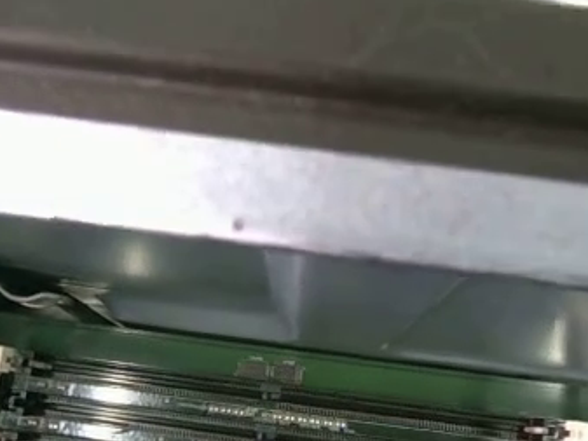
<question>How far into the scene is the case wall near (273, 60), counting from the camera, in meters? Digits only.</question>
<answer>0.044</answer>
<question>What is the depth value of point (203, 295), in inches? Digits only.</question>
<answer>5.9</answer>
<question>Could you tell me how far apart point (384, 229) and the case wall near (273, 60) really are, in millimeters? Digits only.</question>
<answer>13</answer>
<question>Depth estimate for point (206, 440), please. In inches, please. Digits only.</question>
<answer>7.2</answer>
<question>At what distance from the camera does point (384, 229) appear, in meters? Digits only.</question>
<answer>0.043</answer>
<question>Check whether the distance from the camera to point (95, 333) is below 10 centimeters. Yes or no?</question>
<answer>no</answer>
